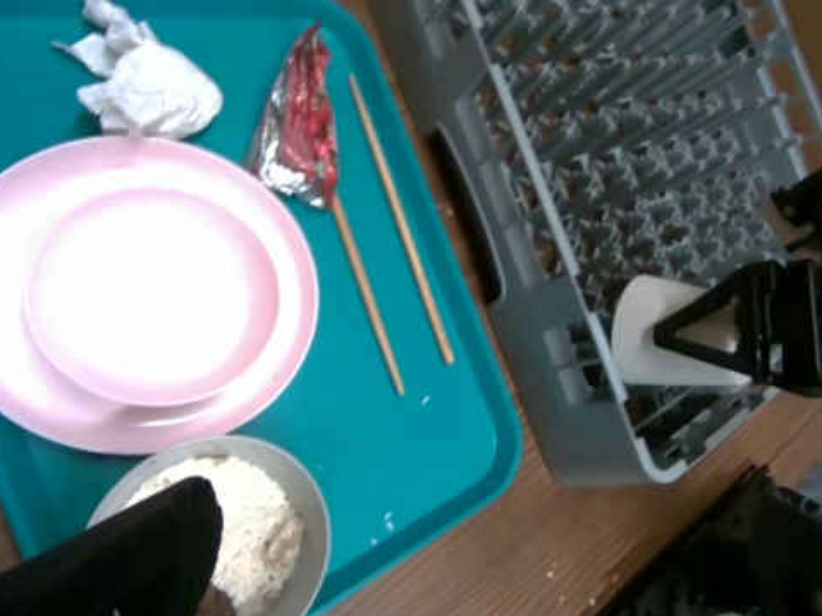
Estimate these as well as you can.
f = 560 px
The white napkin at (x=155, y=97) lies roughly 35 centimetres from the fingertips.
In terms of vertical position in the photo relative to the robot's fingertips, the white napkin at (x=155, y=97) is further up.
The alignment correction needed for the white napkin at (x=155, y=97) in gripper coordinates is 20 centimetres left and 4 centimetres up.
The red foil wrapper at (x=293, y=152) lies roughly 33 centimetres from the fingertips.
